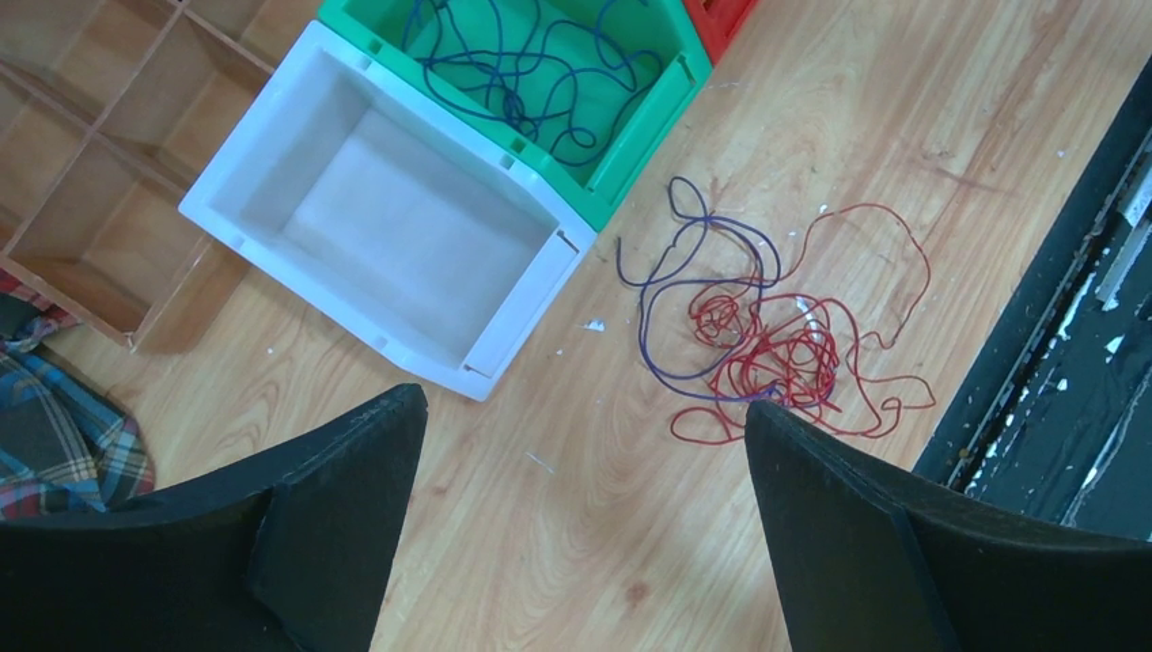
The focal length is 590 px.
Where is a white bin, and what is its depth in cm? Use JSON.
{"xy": [357, 193], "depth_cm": 36.8}
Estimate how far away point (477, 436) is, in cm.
37.4
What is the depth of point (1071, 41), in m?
0.386
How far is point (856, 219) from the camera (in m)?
0.381
